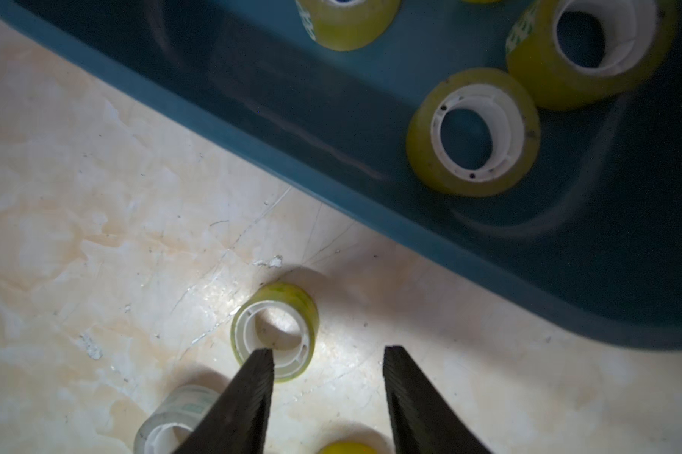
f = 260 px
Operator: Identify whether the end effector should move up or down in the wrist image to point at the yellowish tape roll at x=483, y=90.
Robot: Up.
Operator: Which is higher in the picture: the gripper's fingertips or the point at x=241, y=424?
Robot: The gripper's fingertips.
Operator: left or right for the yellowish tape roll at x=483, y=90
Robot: Right.
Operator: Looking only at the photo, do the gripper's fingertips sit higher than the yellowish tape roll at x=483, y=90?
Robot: No.
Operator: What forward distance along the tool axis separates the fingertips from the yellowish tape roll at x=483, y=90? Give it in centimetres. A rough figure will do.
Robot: ~5 centimeters.
